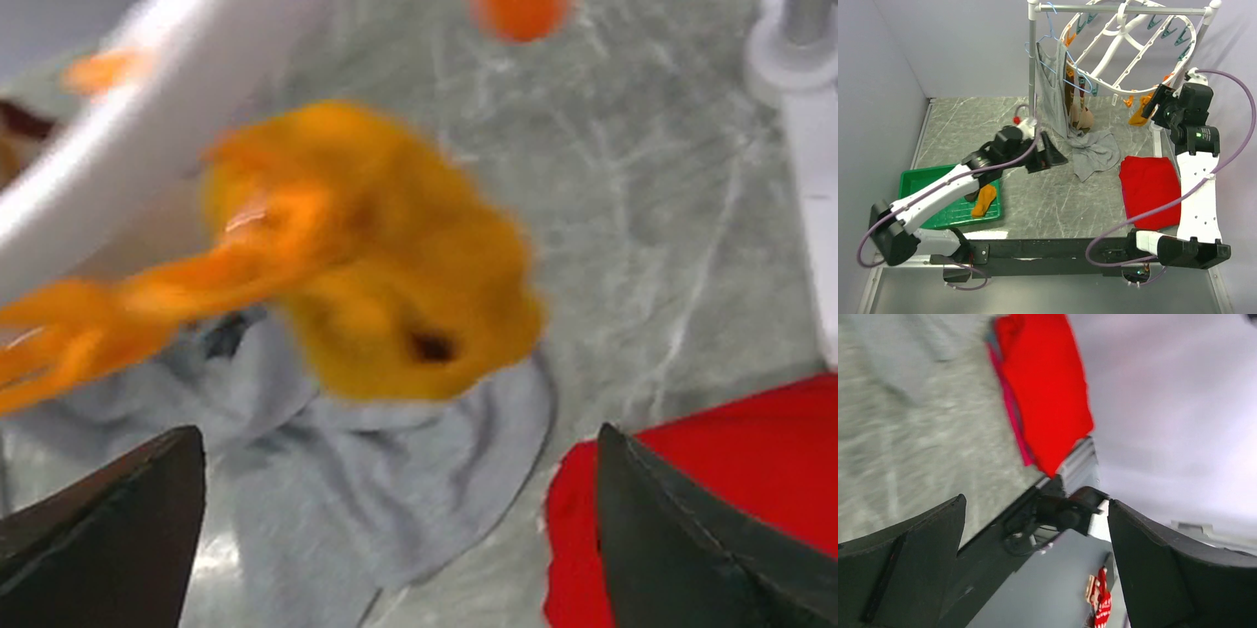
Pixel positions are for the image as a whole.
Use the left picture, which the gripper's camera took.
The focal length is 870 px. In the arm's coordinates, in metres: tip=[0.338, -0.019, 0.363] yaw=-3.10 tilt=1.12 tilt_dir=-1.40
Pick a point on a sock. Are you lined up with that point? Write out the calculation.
Sock: pixel (382, 497)
Going straight down, the gripper lands at: (595, 514)
Error right in the picture ≈ -0.118 m
Error up in the picture ≈ 0.010 m
Picture right, in the arm's axes = (cos(yaw), sin(yaw)) = (cos(-3.10), sin(-3.10)) = (-0.999, -0.042)
Picture up, in the arm's axes = (-sin(yaw), cos(yaw)) = (0.042, -0.999)
Move = error right · picture right + error up · picture up = -0.118 · (-0.999, -0.042) + 0.010 · (0.042, -0.999) = (0.118, -0.005) m
Goal = tip + move = (0.338, -0.019) + (0.118, -0.005) = (0.456, -0.024) m
Length of the move = √(0.118² + (-0.005)²) = 0.118 m
Lined up (within 0.02 m)? 0.118 ≥ 0.02, so no
